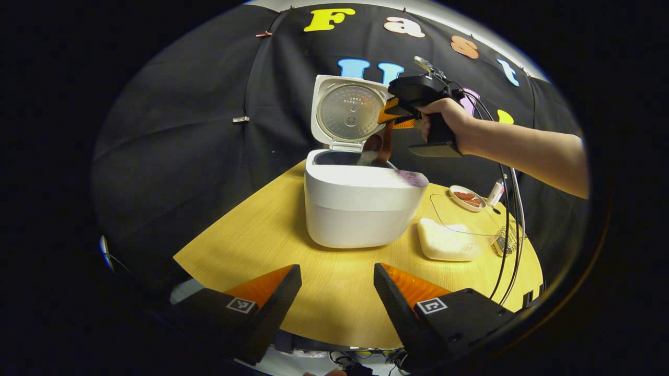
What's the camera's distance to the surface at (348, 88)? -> 37.1 cm
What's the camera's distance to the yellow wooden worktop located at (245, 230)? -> 34.2 cm
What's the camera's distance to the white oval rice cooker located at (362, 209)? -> 26.2 cm
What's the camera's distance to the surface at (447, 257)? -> 29.4 cm
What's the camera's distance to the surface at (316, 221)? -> 28.4 cm
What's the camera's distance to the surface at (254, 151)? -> 84.8 cm
